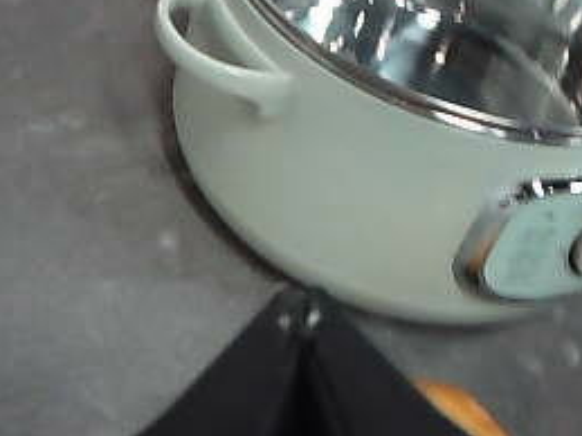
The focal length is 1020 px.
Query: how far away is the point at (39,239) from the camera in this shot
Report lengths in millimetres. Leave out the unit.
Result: 468
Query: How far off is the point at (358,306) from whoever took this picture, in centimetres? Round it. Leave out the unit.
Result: 46
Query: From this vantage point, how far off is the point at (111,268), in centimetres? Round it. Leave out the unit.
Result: 47
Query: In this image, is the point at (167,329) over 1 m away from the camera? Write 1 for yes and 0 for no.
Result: 0
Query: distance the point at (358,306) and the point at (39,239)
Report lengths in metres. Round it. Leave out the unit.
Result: 0.15
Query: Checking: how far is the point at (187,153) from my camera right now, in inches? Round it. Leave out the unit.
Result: 19
